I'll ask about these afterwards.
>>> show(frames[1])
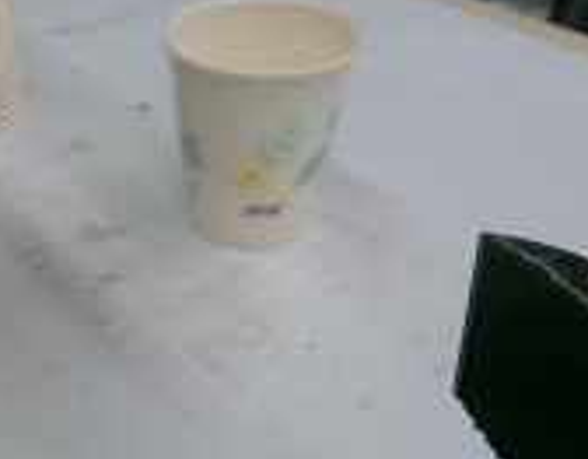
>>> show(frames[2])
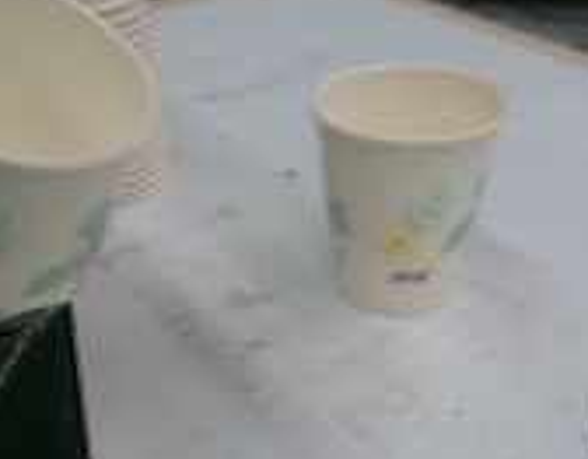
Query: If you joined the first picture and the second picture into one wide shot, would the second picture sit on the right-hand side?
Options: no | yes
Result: no
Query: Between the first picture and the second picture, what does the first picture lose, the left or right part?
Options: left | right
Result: left
